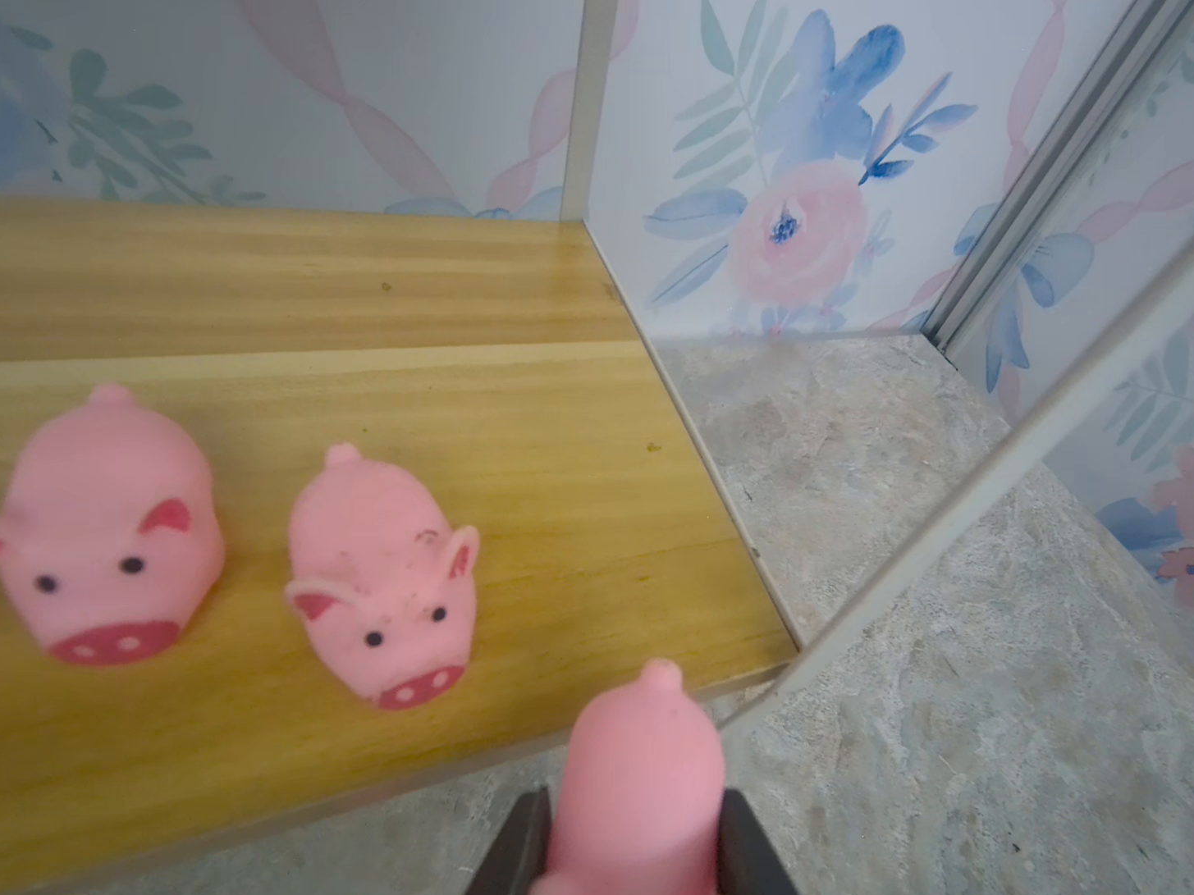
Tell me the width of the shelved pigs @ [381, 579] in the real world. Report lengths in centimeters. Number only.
4.4
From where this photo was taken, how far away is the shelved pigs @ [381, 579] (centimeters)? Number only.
10.0
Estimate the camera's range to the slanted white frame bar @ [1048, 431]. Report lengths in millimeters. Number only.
76
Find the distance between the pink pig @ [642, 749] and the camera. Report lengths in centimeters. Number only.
8.4
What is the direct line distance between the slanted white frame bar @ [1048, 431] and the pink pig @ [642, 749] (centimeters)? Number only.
7.2
